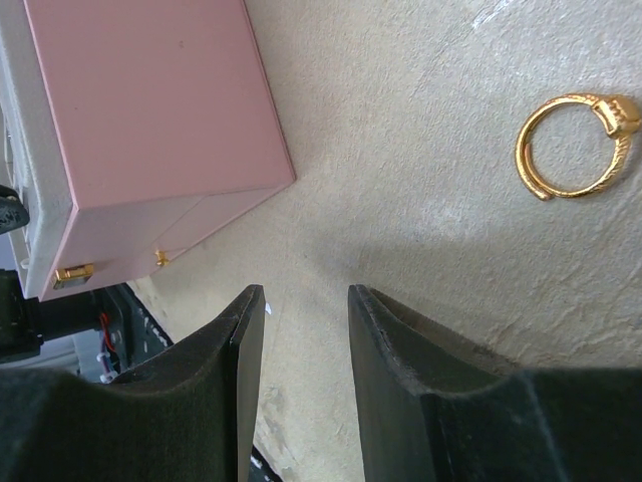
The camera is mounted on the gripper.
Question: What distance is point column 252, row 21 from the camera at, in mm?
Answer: 173mm from the camera.

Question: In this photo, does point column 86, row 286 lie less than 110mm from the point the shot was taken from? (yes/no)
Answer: No

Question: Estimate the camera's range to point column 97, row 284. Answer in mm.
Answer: Roughly 273mm.

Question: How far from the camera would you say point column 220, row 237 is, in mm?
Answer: Maybe 232mm.

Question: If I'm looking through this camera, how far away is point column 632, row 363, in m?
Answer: Its depth is about 0.090m.

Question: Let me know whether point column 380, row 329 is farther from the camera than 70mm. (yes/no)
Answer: Yes

